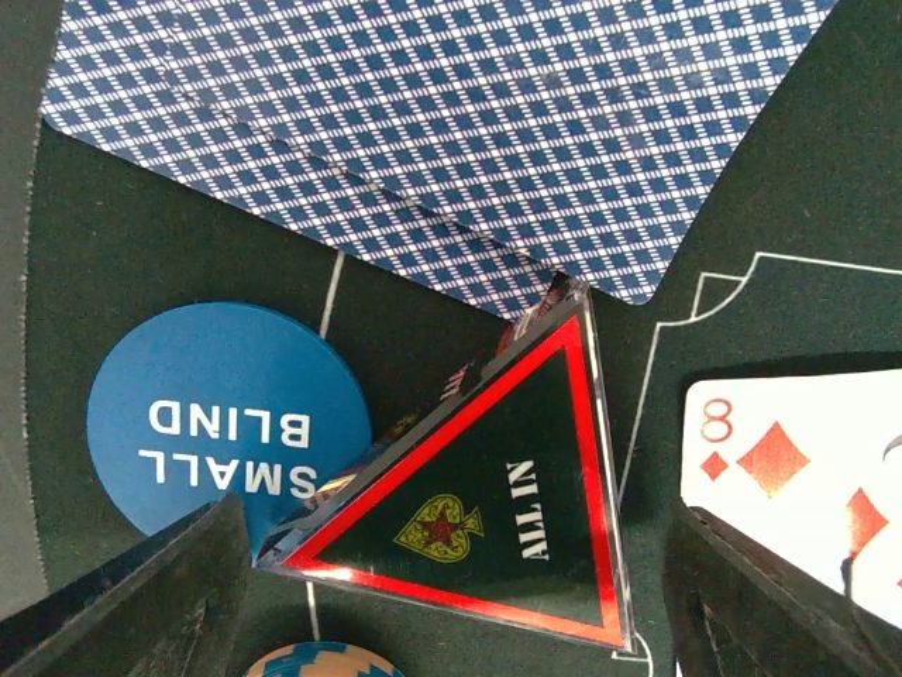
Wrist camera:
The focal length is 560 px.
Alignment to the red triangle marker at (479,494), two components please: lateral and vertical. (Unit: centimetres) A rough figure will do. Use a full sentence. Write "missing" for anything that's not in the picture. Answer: Lining up the fingers on the red triangle marker at (479,494) means moving them 0 cm right and 1 cm up.
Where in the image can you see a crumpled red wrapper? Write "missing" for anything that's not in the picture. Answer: missing
